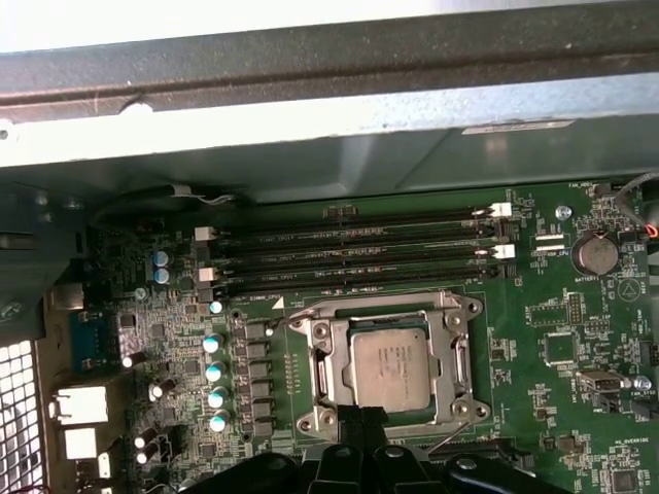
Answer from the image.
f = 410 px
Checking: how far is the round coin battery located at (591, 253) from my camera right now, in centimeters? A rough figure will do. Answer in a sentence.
The estimated depth of the round coin battery located at (591, 253) from the camera is 21 centimeters.
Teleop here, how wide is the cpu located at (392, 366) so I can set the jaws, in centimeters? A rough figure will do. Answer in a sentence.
A grasp on the cpu located at (392, 366) requires a jaw opening of about 4 centimeters.
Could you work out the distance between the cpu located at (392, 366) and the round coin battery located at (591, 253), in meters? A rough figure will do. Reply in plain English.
Straight-line distance, the cpu located at (392, 366) to the round coin battery located at (591, 253): 0.12 meters.
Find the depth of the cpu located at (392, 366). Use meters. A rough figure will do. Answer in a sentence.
The z-distance from the camera to the cpu located at (392, 366) is 0.21 meters.
